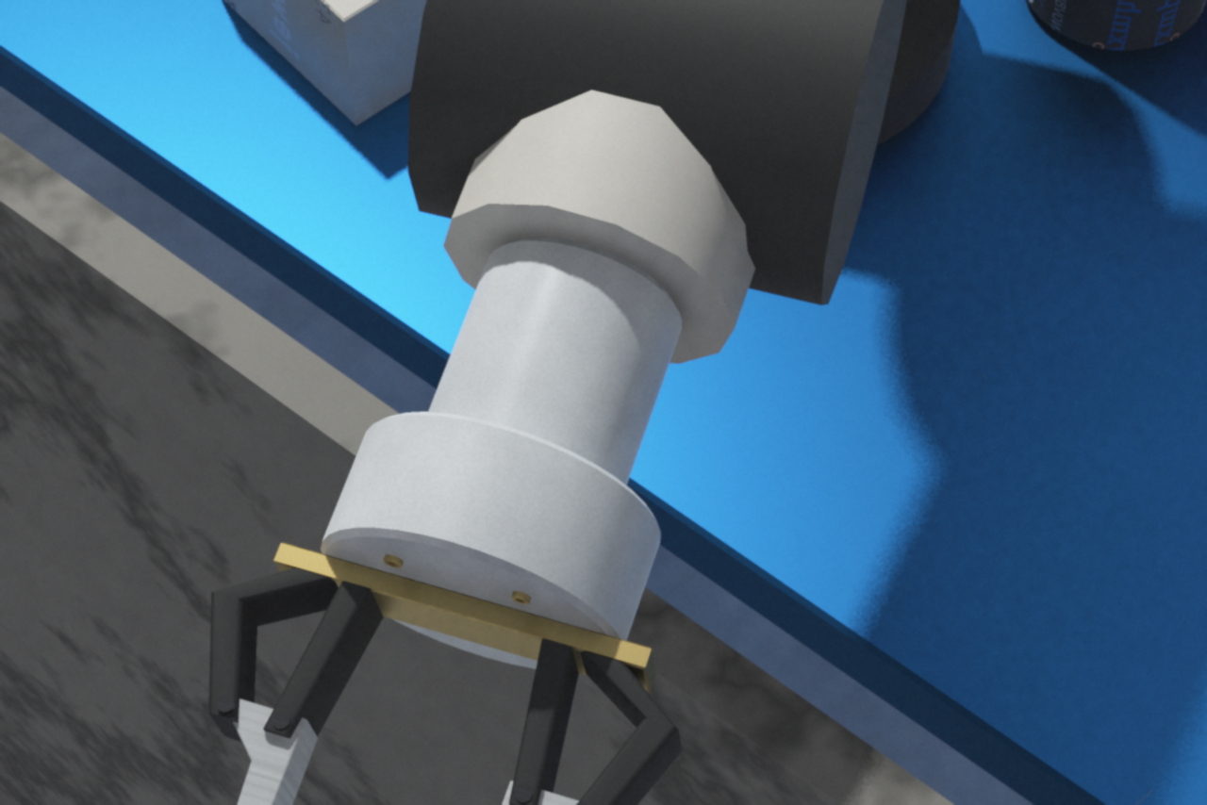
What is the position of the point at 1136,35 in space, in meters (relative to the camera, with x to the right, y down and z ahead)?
(0.214, -0.147, 1.006)

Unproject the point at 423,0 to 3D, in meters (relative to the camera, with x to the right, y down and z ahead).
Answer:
(-0.070, -0.156, 0.972)

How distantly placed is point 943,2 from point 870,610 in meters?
0.26

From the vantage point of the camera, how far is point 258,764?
62.0 centimetres

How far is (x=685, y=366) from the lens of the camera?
3.063ft

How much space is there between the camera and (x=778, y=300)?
95.1 cm

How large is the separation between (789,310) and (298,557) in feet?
1.15

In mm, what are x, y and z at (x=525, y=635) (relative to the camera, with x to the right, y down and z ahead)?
(-19, 58, 628)

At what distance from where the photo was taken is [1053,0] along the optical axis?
1.01m

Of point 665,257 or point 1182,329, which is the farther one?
point 1182,329

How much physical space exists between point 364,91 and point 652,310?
36.0cm

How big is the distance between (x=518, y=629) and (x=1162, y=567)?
339mm

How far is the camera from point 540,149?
2.147 feet

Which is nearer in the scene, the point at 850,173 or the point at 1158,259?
the point at 850,173

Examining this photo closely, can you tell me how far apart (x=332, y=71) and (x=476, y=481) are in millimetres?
408

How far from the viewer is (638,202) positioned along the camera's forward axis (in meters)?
0.65

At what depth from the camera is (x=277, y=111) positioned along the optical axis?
1002 mm

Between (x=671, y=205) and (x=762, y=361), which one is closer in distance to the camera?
(x=671, y=205)

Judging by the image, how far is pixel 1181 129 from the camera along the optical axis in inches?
39.30

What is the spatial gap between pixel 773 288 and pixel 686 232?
0.05m

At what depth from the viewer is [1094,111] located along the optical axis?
100.3 cm
